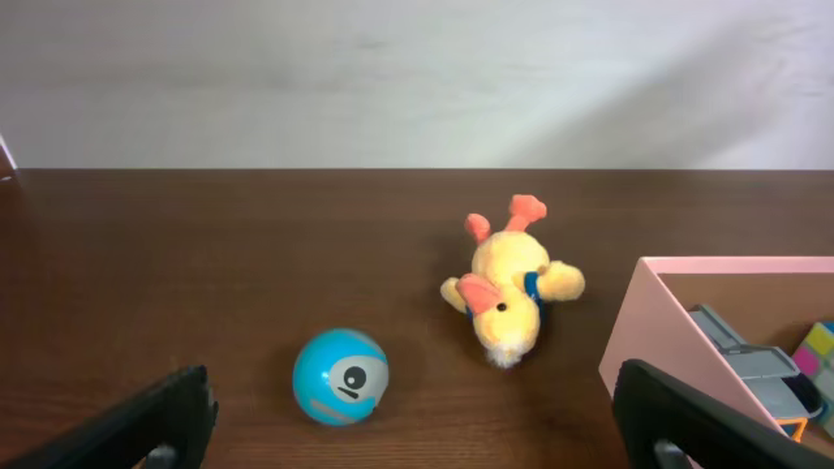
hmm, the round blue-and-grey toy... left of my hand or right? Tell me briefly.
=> From what I can see, left.
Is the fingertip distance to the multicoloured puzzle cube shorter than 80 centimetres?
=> Yep.
